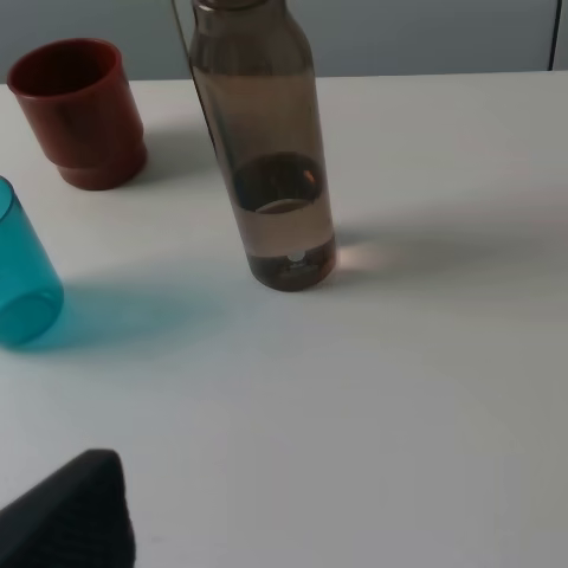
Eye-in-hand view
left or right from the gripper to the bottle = left
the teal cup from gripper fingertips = 37.8 centimetres
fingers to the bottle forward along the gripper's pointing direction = 29.1 centimetres
